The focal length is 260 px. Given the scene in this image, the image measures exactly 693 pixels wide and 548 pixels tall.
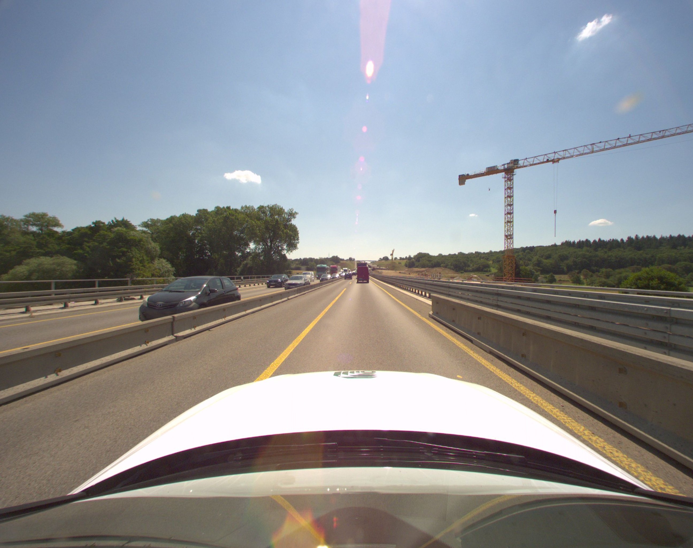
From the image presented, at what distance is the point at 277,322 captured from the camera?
826 cm

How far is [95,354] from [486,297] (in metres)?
9.39

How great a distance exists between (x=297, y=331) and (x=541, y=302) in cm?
580

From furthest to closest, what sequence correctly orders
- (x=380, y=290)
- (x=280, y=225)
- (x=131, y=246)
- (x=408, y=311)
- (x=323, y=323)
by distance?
(x=280, y=225) > (x=131, y=246) > (x=380, y=290) > (x=408, y=311) > (x=323, y=323)

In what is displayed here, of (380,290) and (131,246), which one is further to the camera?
(131,246)

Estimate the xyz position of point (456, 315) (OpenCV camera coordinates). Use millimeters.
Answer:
(2788, 1119, 6877)

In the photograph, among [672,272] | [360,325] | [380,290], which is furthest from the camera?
[672,272]

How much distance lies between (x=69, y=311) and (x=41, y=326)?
13.0 feet

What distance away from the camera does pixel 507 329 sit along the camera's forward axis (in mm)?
4503

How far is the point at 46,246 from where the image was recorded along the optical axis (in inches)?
2851

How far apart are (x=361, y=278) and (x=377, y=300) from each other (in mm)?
25607

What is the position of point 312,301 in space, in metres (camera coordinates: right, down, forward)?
(-2.23, 1.62, 14.76)

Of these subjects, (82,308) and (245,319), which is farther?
(82,308)

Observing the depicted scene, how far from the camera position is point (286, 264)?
7788 cm

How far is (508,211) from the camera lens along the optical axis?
77.0 meters

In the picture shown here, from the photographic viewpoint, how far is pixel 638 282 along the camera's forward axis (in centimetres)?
3716

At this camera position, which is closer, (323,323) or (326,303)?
(323,323)

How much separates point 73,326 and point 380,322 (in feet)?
31.3

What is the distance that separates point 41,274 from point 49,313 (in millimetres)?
59633

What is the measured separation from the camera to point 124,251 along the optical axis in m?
55.6

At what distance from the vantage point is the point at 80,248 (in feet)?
202

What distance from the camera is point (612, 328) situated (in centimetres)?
395

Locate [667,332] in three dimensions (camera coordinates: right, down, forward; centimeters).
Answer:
(398, 75, 327)
